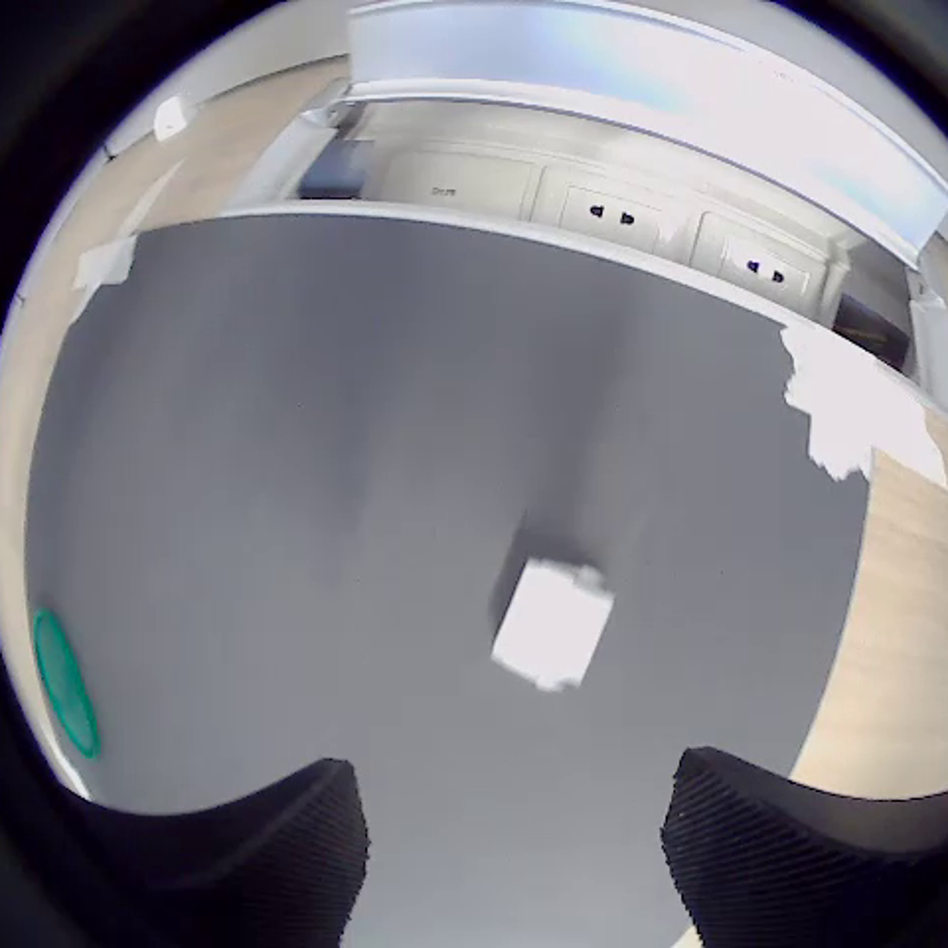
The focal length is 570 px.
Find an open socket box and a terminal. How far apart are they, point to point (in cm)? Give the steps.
Open socket box: pixel (627, 196), depth ≈ 24.8 cm
Terminal: pixel (552, 625), depth ≈ 13.7 cm
Gap across the image ≈ 19.2 cm
Depth gap = 24.8 - 13.7 = 11.1 cm
Distance = sqrt(gap across the image^2 + depth gap^2) = sqrt(19.2^2 + 11.1^2) = 22.2 cm
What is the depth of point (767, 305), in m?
0.162
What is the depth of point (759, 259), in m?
0.257
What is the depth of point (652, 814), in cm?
13.6
